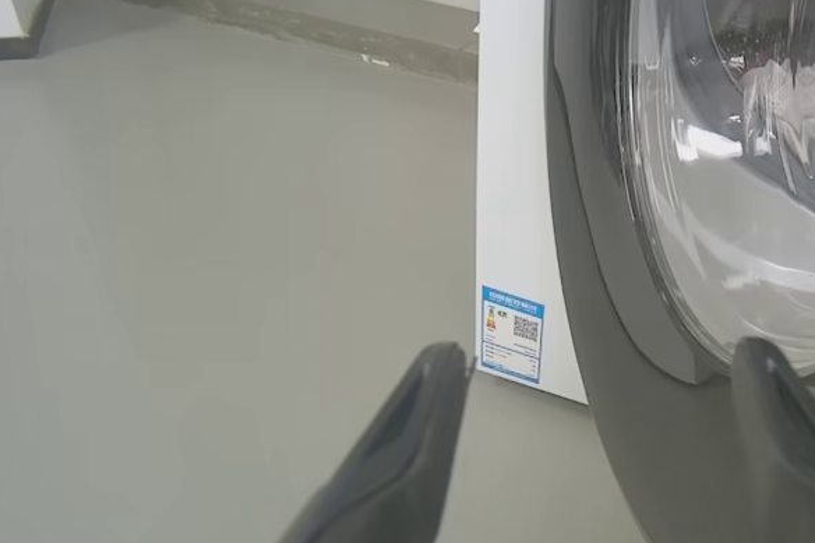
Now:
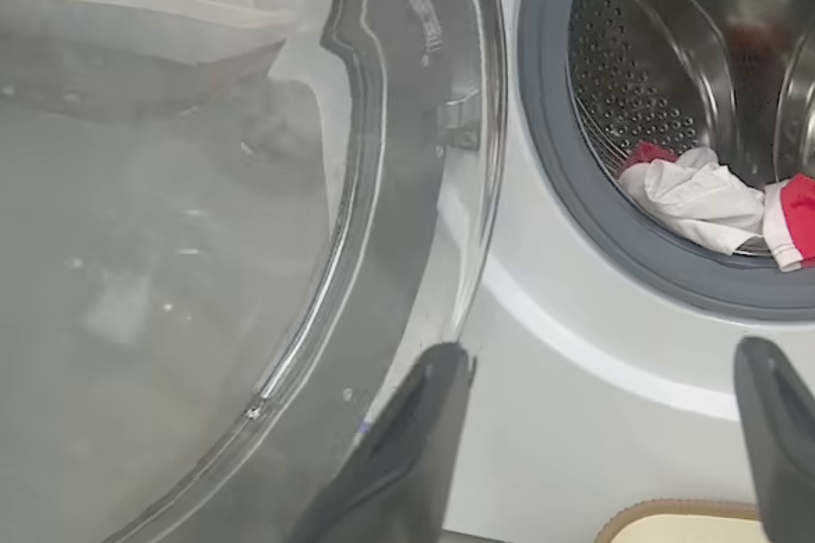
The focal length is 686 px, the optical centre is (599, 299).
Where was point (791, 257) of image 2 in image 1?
out of view
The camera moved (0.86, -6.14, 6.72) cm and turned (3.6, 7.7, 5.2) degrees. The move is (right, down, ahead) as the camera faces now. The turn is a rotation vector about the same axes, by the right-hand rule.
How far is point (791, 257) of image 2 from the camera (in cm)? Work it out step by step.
Same point in image 1: out of view, so can't triangulate
Depth ≈ 53.0 cm
